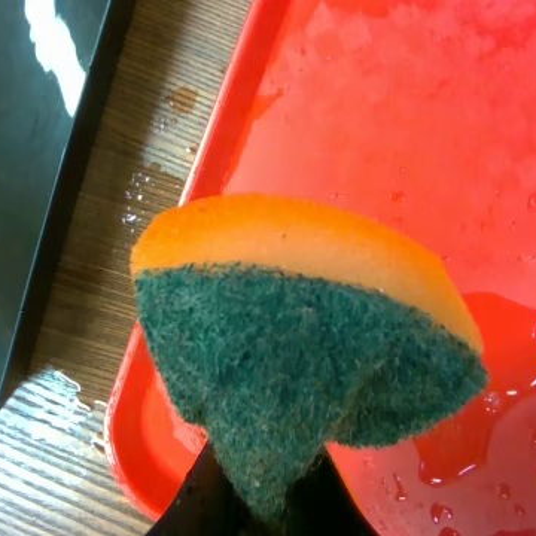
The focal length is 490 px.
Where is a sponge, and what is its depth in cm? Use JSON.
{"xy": [311, 329], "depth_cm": 6.4}
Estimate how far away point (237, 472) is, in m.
0.067
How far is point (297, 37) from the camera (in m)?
0.213
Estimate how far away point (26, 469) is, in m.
0.236
